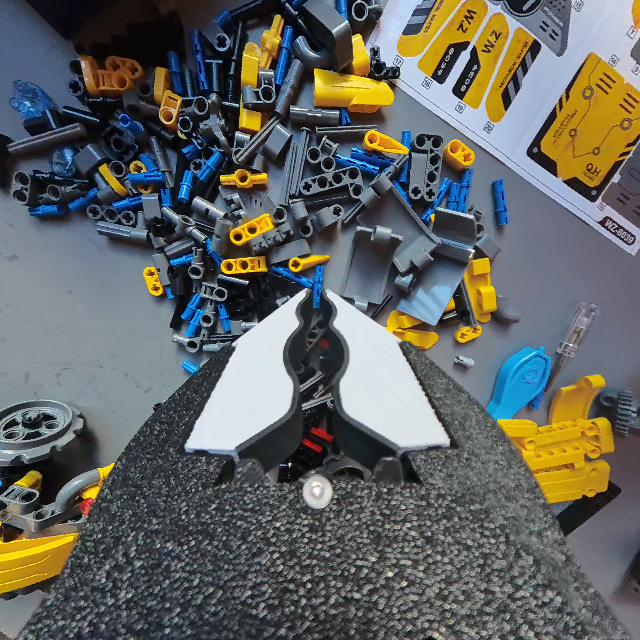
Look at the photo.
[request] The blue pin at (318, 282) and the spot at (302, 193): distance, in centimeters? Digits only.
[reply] 4.6
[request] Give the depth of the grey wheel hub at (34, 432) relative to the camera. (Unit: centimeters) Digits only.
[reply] 13.7
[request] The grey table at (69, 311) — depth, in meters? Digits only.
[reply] 0.149
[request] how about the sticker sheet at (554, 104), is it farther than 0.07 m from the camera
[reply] yes
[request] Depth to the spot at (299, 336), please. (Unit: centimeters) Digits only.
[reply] 10.2
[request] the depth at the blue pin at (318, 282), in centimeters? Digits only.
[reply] 14.5
